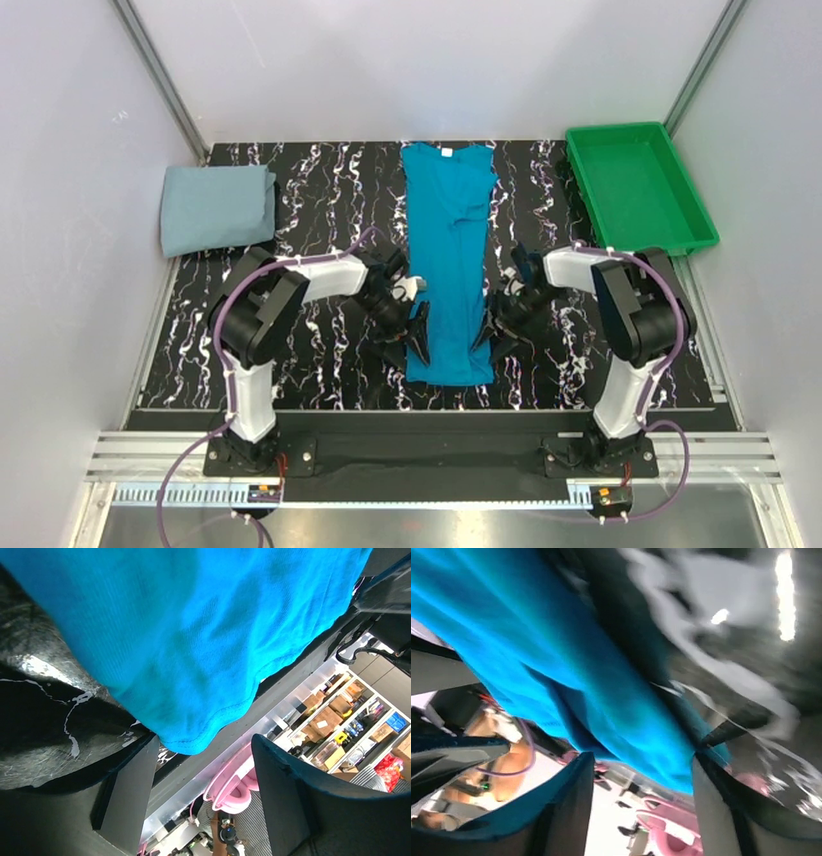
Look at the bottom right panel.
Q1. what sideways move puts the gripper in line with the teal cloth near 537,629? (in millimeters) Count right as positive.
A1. -21

